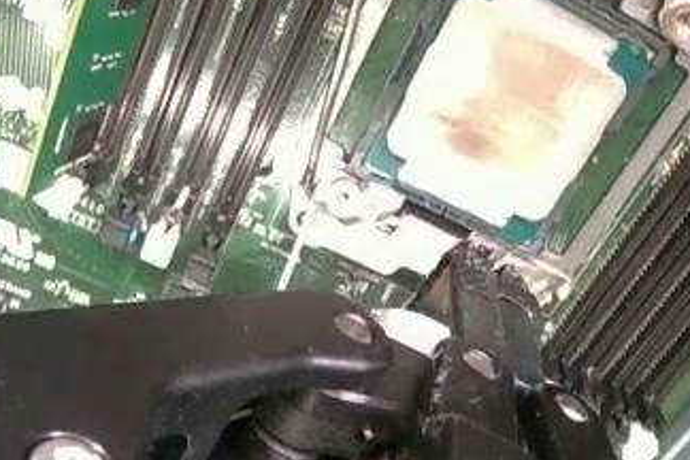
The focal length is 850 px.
The cpu has a width of 48 mm.
The distance from the camera to the cpu comes out to 183 mm.
